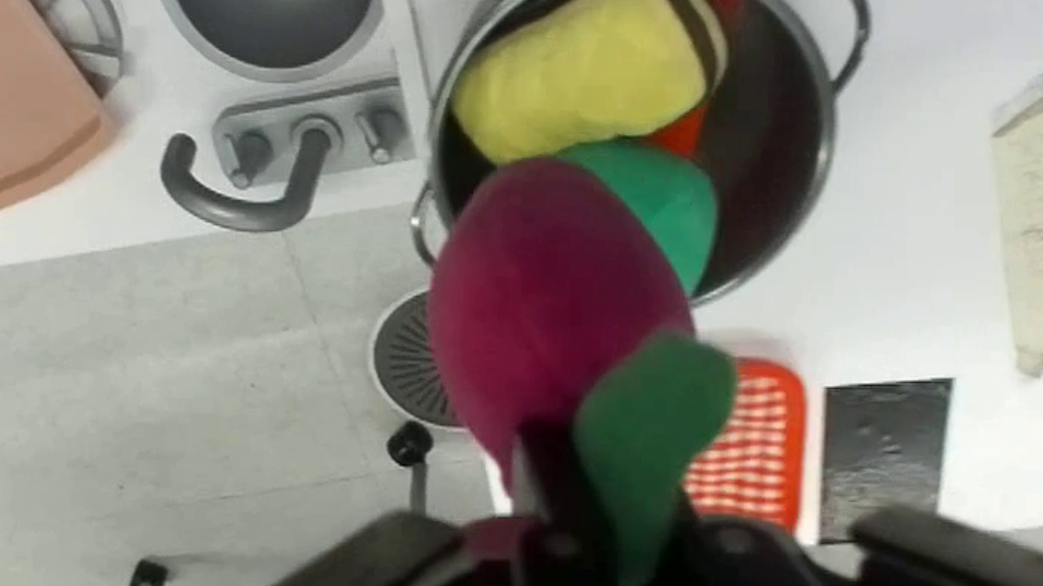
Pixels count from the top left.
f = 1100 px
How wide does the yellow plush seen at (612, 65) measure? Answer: 4.1 cm.
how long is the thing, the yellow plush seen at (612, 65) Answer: 8.1 cm.
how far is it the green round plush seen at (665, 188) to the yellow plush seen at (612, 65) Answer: 4.1 cm.
